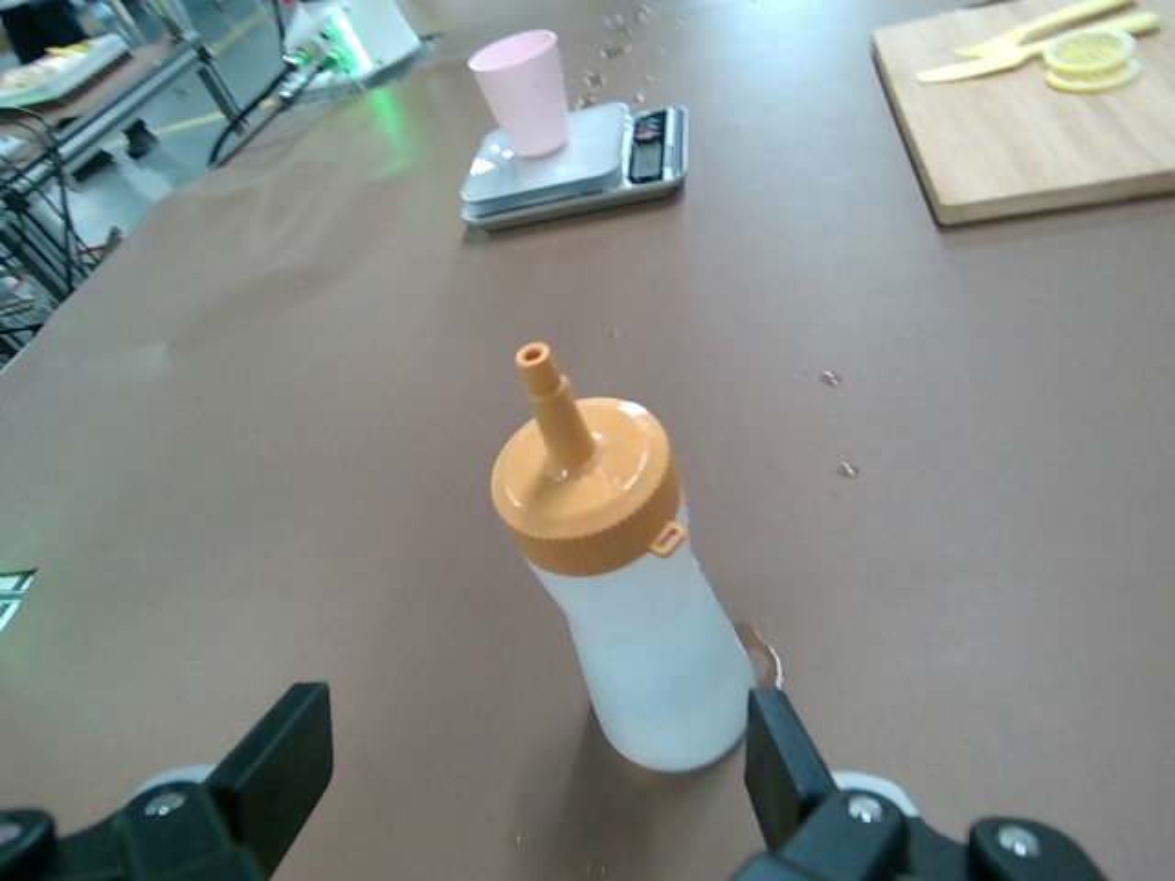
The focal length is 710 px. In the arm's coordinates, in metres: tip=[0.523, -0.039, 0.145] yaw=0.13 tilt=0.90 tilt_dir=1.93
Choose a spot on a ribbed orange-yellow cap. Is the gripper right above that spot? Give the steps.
Ribbed orange-yellow cap: pixel (584, 487)
Spot straight below the gripper: (670, 854)
Gap right in the picture: about 0.013 m, ignoring height (the point only appears left of the landing spot because of the viewpoint)
Gap up in the picture: about 0.054 m
Picture right, in the arm's axes = (cos(yaw), sin(yaw)) = (cos(0.13), sin(0.13)) = (0.992, 0.130)
Picture up, in the arm's axes = (-sin(yaw), cos(yaw)) = (-0.130, 0.992)
Move = gap right * picture right + gap up * picture up = 0.013 * (0.992, 0.130) + 0.054 * (-0.130, 0.992) = (0.006, 0.055) m
Goal = tip + move = (0.523, -0.039) + (0.006, 0.055) = (0.529, 0.016) m
Length of the move = sqrt(0.006^2 + 0.055^2) = 0.055 m
Lined up (within 0.02 m)? 0.055 >= 0.02, so no
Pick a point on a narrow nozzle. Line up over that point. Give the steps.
Narrow nozzle: pixel (570, 439)
Spot straight below the gripper: (670, 854)
Gap right in the picture: about 0.012 m, ignoring height (the point only appears left of the landing spot because of the viewpoint)
Gap up in the picture: about 0.062 m
Picture right, in the arm's axes = (cos(yaw), sin(yaw)) = (cos(0.13), sin(0.13)) = (0.992, 0.130)
Picture up, in the arm's axes = (-sin(yaw), cos(yaw)) = (-0.130, 0.992)
Move = gap right * picture right + gap up * picture up = 0.012 * (0.992, 0.130) + 0.062 * (-0.130, 0.992) = (0.004, 0.063) m
Goal = tip + move = (0.523, -0.039) + (0.004, 0.063) = (0.527, 0.024) m
Length of the move = sqrt(0.004^2 + 0.063^2) = 0.063 m
Lined up before the move (within 0.02 m)? 0.063 >= 0.02, so no
